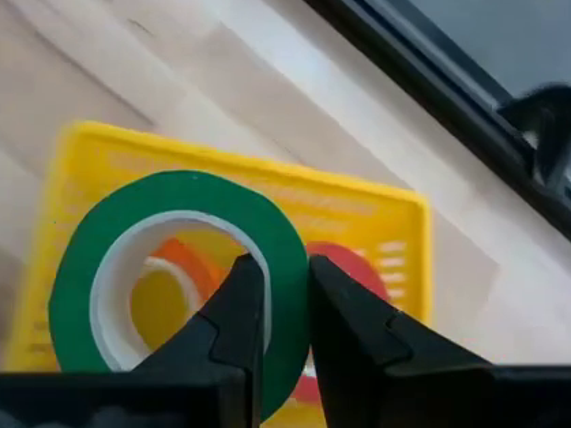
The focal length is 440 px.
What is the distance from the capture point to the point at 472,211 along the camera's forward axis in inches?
11.87

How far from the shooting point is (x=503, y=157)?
0.302 meters

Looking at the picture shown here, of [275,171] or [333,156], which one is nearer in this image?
[275,171]

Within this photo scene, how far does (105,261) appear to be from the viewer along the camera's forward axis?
0.106 m

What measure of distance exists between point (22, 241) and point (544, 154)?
1.004ft

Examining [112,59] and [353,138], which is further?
[353,138]

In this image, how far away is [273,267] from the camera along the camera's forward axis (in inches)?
4.05

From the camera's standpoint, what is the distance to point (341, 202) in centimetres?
20.6

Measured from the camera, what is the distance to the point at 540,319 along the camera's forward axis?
0.295 m

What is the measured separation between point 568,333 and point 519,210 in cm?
8.5

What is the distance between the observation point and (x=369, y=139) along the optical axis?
28.3 cm

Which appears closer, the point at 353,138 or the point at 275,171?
the point at 275,171

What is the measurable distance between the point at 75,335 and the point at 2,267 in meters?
0.112

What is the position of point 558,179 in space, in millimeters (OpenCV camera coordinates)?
(169, -22, 288)

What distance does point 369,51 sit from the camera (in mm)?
290

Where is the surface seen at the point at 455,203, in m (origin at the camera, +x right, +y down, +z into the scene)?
(0.111, -0.007, 0.299)

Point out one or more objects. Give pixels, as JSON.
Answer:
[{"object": "red roll", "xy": [365, 270]}, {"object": "green tape roll", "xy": [173, 282]}, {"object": "orange roll", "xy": [184, 252]}]

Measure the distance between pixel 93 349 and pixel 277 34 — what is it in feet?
0.735
